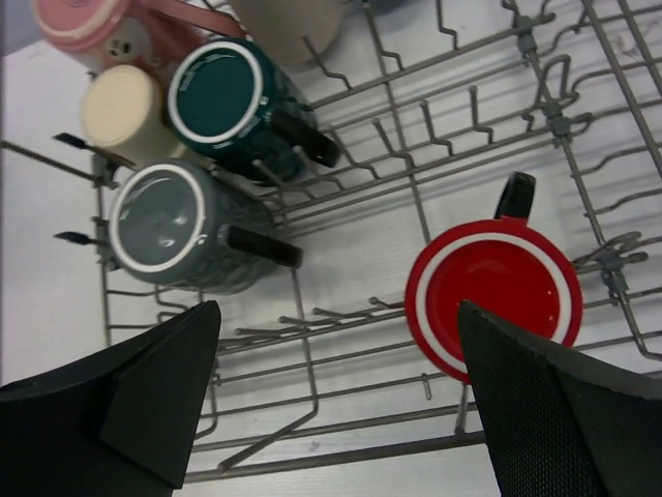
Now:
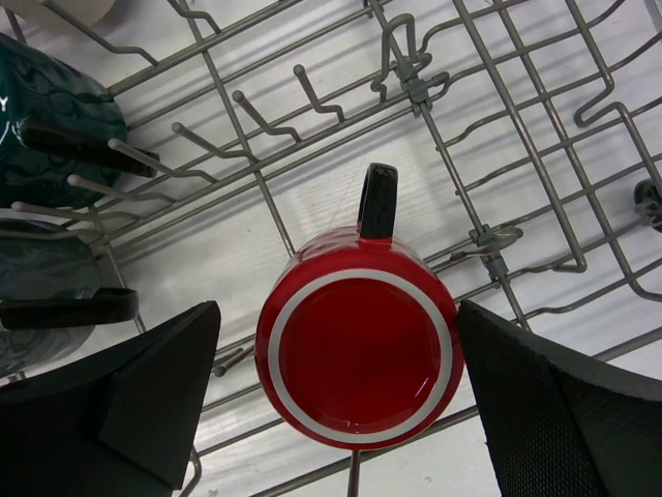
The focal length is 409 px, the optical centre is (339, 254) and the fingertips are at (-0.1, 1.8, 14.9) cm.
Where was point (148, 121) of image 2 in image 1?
[332, 130]
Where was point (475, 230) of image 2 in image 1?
[599, 248]
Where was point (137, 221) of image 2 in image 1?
[311, 200]
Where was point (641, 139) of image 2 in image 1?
out of view
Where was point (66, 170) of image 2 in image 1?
[282, 149]
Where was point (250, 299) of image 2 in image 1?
[380, 284]
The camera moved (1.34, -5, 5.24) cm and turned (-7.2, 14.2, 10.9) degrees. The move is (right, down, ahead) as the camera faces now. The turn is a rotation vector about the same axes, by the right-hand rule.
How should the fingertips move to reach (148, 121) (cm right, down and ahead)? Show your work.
In image 1: (332, 130)
Lens distortion: small
With the camera's turn undone = (332, 130) rotated by (7.2, -14.2, -10.9) degrees = (194, 79)
Parallax in x = 194 - 148 = 46 px
Pixels from centre = 194 - 339 = -145 px
Depth = (focal length * move right - pixels from centre * move ahead) / parallax = (409 * 1.34 - (-145) * 5.24) / 46 = (548.06 - (-759.8)) / 46 = 1307.86 / 46 = 28.4 cm
Right of the camera ≈ -13.5 cm
Down from the camera ≈ -9.4 cm
Offset = (right, down, depth) - fingertips = (-13.5, -9.4, 28.4) - (-0.1, 1.8, 14.9) = (-13.4, -11.2, 13.5) cm
Between the fingers? no
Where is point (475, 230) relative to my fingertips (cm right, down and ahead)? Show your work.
In image 1: (599, 248)
Lens distortion: small
With the camera's turn undone = (599, 248) rotated by (7.2, -14.2, -10.9) degrees = (467, 164)
Parallax in y = 164 - 230 = -66 px
Pixels from centre = 164 - 254 = -90 px
Depth = (focal length * move down - pixels from centre * move ahead) / parallax = (409 * (-5) - (-90) * 5.24) / (-66) = (-2045 - (-471.6)) / (-66) = -1573.4 / (-66) = 23.8 cm
Right of the camera = (x - centre x) * depth / focal length = (475 - 339) * 23.8 / 409 = 7.9 cm
Down from the camera = (y - centre y) * depth / focal length = (230 - 254) * 23.8 / 409 = -1.4 cm
Offset = (right, down, depth) - fingertips = (7.9, -1.4, 23.8) - (-0.1, 1.8, 14.9) = (8.0, -3.2, 8.9) cm
Between the fingers? no
